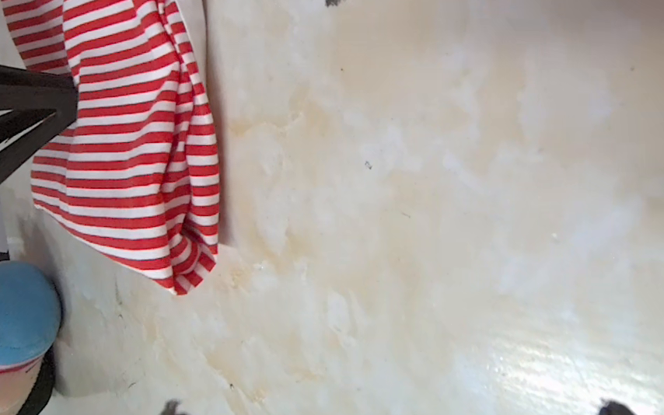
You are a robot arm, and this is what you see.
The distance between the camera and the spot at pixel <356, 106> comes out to 0.196 m.
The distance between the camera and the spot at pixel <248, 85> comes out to 0.245 m.
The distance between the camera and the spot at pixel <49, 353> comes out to 0.580 m.
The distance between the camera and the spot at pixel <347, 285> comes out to 0.219 m.
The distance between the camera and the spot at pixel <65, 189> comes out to 0.351 m.
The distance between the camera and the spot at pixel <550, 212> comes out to 0.146 m.
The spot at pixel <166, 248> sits 0.277 m from the camera.
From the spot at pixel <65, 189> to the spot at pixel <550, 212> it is 0.306 m.
